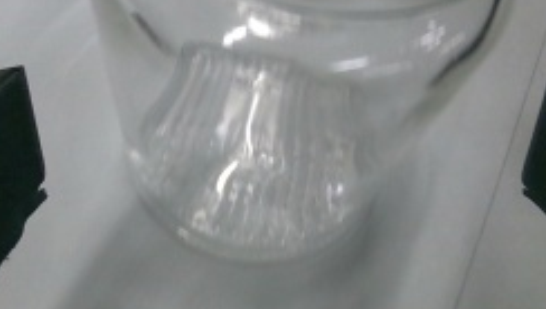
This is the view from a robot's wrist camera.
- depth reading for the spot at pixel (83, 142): 0.141 m
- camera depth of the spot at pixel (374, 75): 0.169 m
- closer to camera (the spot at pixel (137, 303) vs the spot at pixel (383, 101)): The spot at pixel (137, 303)
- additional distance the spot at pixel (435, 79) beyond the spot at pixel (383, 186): 0.024 m
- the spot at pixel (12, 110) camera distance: 0.075 m
